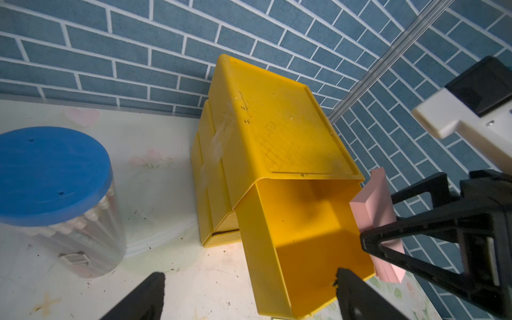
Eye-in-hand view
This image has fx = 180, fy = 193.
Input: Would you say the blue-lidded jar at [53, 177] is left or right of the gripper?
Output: Left
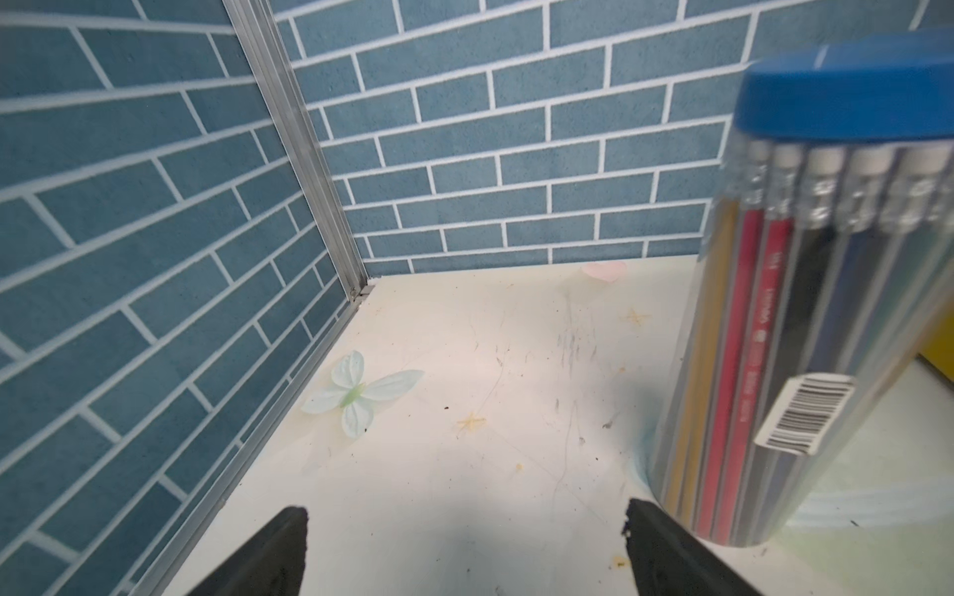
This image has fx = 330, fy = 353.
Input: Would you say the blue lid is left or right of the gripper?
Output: Right
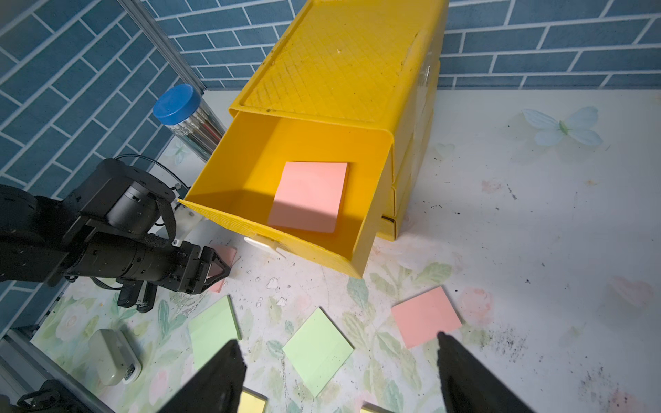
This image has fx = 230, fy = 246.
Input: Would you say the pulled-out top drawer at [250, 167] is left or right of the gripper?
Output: Left
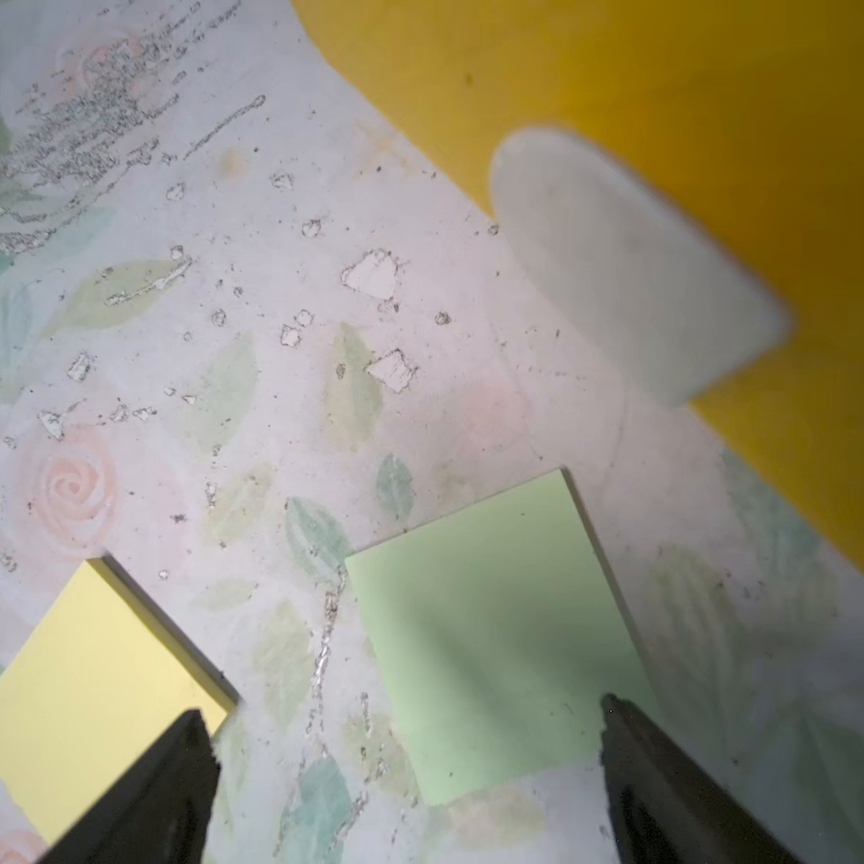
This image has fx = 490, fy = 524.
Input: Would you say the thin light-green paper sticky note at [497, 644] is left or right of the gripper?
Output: Right
